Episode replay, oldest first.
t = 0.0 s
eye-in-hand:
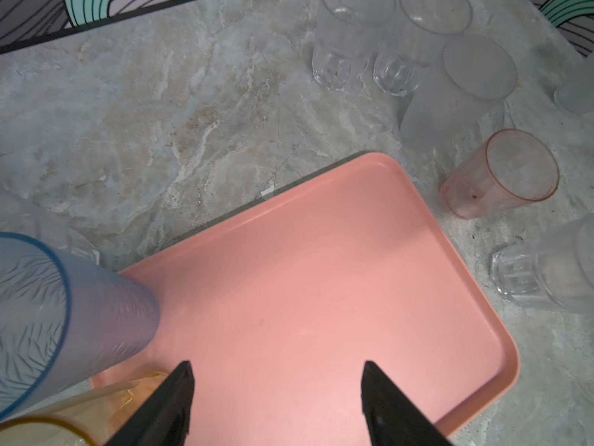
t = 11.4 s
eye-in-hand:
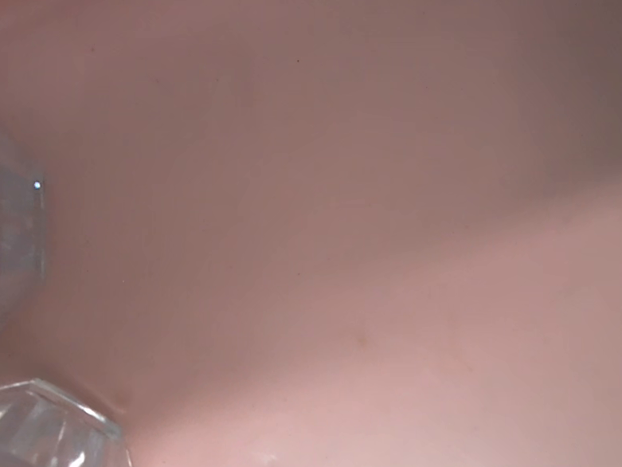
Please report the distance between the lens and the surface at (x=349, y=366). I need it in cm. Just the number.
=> 15.2
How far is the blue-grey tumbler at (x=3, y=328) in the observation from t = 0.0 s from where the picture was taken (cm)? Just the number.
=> 13.9
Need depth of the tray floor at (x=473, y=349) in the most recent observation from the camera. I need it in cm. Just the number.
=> 15.8
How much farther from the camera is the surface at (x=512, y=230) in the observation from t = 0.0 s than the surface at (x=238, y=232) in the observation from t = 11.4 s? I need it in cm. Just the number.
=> 18.2
